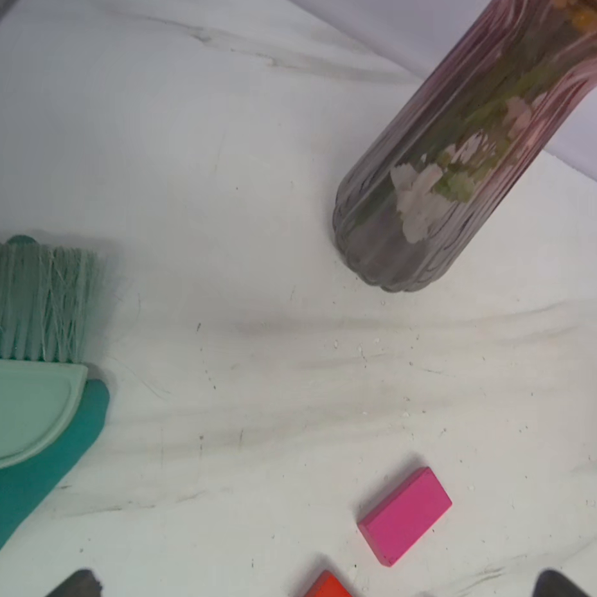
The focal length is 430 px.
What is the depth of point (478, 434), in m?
0.33
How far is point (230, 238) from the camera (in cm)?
31.3
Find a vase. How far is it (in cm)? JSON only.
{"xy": [560, 31], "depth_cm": 16.7}
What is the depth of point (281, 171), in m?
0.34
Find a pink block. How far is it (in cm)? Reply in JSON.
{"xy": [406, 513], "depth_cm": 28.1}
